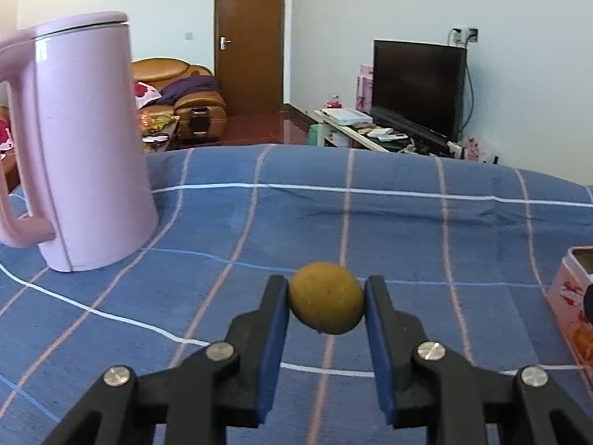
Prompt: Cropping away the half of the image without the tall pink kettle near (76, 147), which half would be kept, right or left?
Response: left

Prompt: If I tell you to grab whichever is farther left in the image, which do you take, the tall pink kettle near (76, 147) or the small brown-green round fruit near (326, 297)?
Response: the tall pink kettle

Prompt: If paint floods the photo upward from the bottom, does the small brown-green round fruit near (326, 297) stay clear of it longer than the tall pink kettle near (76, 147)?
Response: no

